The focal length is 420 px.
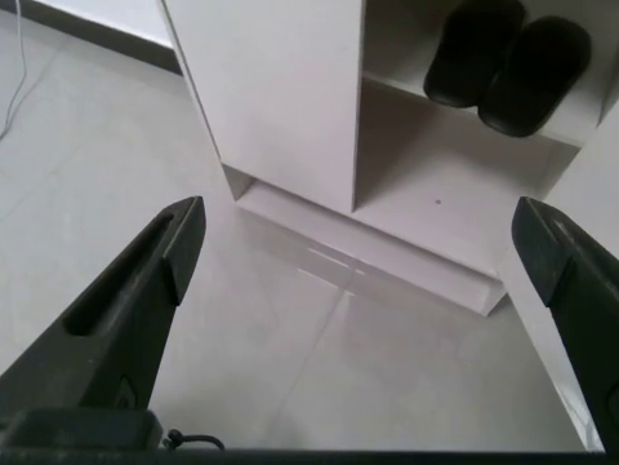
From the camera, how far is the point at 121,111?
1.14m

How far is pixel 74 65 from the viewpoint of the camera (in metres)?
1.25

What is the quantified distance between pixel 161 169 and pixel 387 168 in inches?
21.98

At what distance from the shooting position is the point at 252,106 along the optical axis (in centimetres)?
64.8

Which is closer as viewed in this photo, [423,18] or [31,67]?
[423,18]

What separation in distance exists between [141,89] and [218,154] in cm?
53.4

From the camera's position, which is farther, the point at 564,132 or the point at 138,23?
the point at 138,23

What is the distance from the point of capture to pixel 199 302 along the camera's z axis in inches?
34.39

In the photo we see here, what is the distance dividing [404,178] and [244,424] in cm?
52.8

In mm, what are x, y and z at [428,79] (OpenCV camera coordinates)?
(160, -205, 558)

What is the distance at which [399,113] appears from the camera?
33.24 inches

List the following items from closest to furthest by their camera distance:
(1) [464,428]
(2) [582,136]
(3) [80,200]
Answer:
(2) [582,136] → (1) [464,428] → (3) [80,200]

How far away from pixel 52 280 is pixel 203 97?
0.55 metres

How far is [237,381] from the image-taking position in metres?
0.80

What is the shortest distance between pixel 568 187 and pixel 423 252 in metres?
0.39

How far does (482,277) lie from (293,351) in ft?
1.29

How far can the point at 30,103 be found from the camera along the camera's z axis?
46.63 inches

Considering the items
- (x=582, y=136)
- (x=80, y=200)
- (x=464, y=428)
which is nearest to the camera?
(x=582, y=136)

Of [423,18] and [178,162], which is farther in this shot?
[178,162]

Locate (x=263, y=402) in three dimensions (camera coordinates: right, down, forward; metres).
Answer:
(-0.082, 0.306, 0.776)

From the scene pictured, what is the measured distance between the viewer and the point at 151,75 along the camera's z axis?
119.5 cm

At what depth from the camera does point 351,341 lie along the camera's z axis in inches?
31.75

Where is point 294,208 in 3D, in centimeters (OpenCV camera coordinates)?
(-3.1, -5.3, 92.0)
